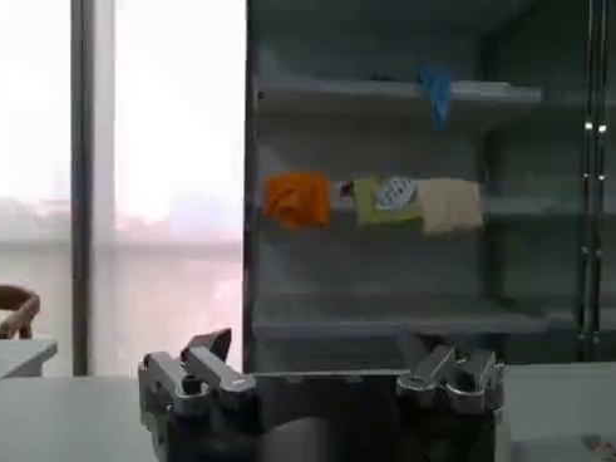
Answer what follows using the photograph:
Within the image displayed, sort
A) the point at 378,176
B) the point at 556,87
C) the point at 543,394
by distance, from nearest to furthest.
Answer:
the point at 543,394 < the point at 556,87 < the point at 378,176

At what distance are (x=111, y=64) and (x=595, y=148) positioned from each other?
5.843 feet

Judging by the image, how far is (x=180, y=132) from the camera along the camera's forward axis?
1734mm

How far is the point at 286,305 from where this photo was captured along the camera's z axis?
4.574ft

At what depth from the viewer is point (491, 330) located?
1.252m

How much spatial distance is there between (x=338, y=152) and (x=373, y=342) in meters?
0.735

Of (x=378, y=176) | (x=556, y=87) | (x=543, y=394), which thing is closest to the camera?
(x=543, y=394)

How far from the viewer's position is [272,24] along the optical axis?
5.197 feet

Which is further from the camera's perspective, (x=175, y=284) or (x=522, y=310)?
(x=175, y=284)

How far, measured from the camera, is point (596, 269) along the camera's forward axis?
119.9cm

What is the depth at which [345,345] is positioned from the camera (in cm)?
155.0

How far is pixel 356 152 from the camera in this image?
163.0 cm

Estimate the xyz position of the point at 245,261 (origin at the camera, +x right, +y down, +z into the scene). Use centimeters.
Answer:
(-23.5, 11.4, 153.0)

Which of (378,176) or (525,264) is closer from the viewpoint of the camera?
(525,264)

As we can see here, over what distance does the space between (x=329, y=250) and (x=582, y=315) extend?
81.3 cm

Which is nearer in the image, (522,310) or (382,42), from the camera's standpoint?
(522,310)

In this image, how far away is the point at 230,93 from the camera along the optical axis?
1740mm

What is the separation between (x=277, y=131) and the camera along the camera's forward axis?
1583 millimetres

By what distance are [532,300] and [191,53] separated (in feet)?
5.298

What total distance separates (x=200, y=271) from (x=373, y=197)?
2.921ft

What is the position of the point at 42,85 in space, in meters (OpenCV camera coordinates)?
(-1.121, -0.610, 1.677)

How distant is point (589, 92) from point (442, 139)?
0.547m

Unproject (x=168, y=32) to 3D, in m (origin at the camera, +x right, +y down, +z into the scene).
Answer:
(-0.590, -0.841, 1.716)
